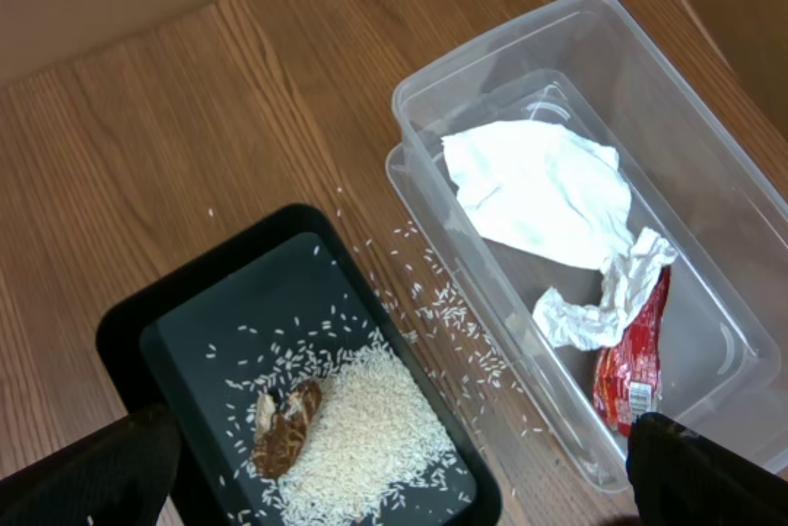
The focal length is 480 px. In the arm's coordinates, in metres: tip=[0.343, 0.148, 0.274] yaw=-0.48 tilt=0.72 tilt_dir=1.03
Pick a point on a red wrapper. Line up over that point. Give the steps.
Red wrapper: at (626, 387)
Where the gripper would land: (383, 402)
Offset right in the picture ~ 0.183 m
Offset up in the picture ~ 0.012 m
Picture right, in the arm's axes = (cos(yaw), sin(yaw)) = (cos(-0.48), sin(-0.48)) = (0.887, -0.462)
Picture up, in the arm's axes = (-sin(yaw), cos(yaw)) = (0.462, 0.887)
Move = offset right * picture right + offset up * picture up = 0.183 * (0.887, -0.462) + 0.012 * (0.462, 0.887) = (0.168, -0.074) m
Target = tip + move = (0.343, 0.148) + (0.168, -0.074) = (0.511, 0.074) m
Distance to move = sqrt(0.168**2 + (-0.074)**2) = 0.184 m
Lined up before moving (within 0.02 m)? 0.184 >= 0.02, so no
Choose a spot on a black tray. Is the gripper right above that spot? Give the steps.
Black tray: at (207, 306)
Where the gripper would land: (383, 402)
Offset right in the picture ~ -0.143 m
Offset up in the picture ~ 0.072 m
Picture right, in the arm's axes = (cos(yaw), sin(yaw)) = (cos(-0.48), sin(-0.48)) = (0.887, -0.462)
Picture up, in the arm's axes = (-sin(yaw), cos(yaw)) = (0.462, 0.887)
Move = offset right * picture right + offset up * picture up = -0.143 * (0.887, -0.462) + 0.072 * (0.462, 0.887) = (-0.094, 0.130) m
Target = tip + move = (0.343, 0.148) + (-0.094, 0.130) = (0.249, 0.278) m
Distance to move = sqrt((-0.094)**2 + 0.130**2) = 0.160 m
Lined up (within 0.02 m)? 0.160 >= 0.02, so no
